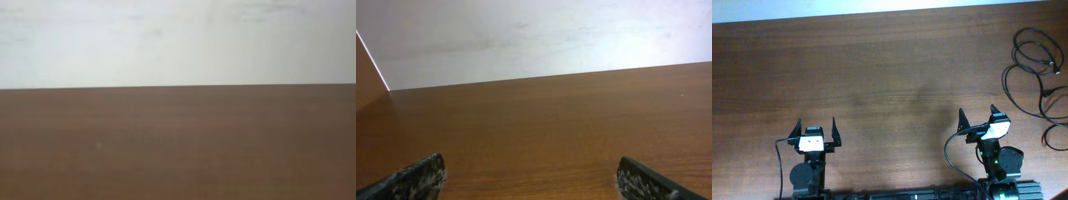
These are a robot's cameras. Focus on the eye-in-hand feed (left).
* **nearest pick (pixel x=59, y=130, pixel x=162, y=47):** Pixel x=59, y=130
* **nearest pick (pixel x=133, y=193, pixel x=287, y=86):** Pixel x=133, y=193
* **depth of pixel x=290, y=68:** 60.7 centimeters
